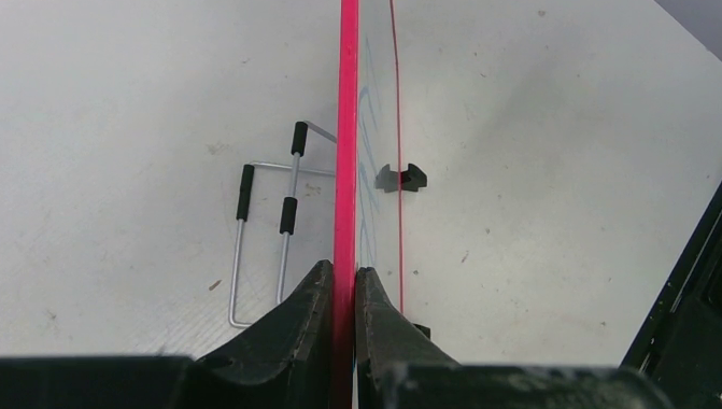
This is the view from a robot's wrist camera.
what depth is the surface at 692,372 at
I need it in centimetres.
About 48.1 centimetres from the camera.
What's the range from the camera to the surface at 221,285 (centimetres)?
40.3 centimetres.
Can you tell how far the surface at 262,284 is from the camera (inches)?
The camera is 16.2 inches from the surface at 262,284.
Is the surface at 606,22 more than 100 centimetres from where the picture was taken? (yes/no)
No
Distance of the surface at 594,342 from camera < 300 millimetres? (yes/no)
No
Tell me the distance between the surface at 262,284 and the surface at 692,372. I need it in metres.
The distance is about 0.458 metres.
